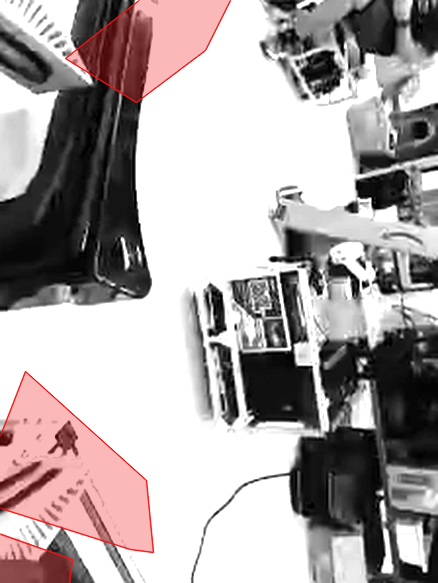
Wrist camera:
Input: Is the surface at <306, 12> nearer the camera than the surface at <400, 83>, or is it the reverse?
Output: The surface at <306, 12>
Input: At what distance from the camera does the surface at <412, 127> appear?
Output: 4.79 m
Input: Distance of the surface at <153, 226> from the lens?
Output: 1.56 m
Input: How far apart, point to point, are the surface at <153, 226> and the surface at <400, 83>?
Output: 6.05 m
